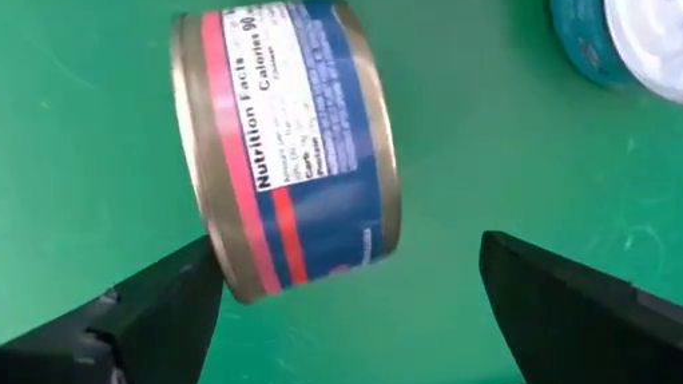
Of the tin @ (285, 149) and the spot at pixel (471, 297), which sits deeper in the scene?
the spot at pixel (471, 297)

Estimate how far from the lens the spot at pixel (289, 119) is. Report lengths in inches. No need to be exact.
4 inches or so.

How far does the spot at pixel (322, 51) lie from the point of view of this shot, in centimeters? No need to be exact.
I'd say 10 centimeters.

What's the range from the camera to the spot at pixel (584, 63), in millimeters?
The spot at pixel (584, 63) sits about 165 millimeters away.

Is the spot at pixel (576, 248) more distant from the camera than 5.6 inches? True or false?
True.

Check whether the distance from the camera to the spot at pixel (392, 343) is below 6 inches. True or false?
False.

